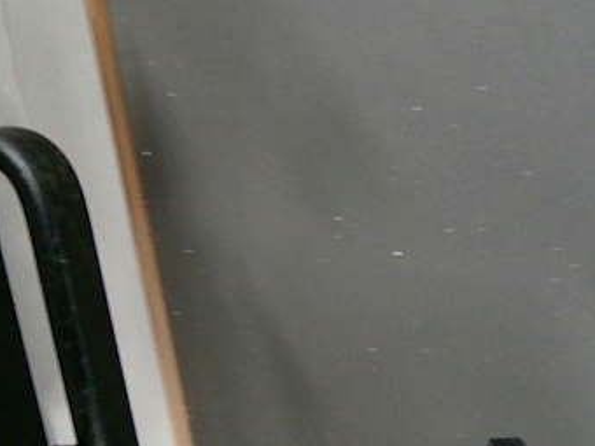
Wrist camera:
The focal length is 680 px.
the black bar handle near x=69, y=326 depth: 0.131 meters
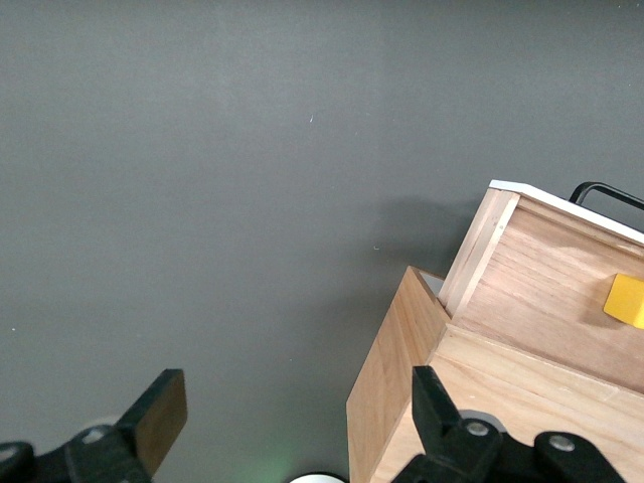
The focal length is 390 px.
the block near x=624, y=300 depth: 0.425 meters
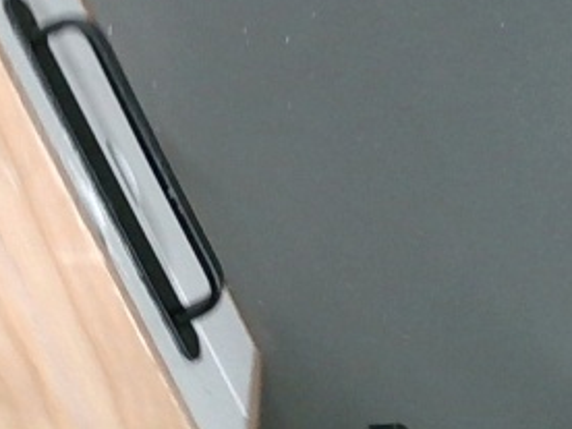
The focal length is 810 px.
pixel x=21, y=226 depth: 0.345 meters
